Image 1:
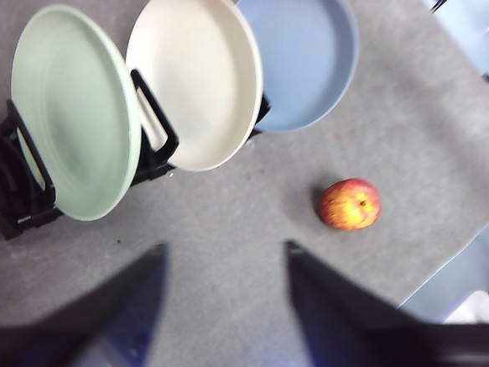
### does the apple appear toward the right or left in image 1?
Right.

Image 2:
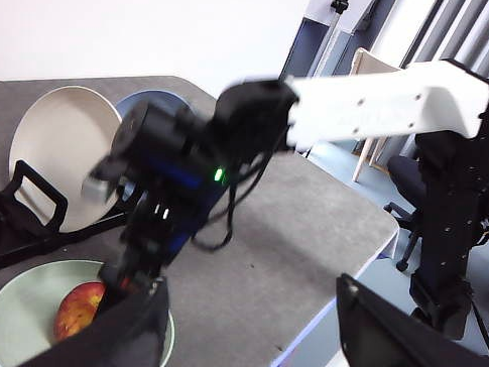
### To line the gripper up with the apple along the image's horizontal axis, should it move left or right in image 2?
Left.

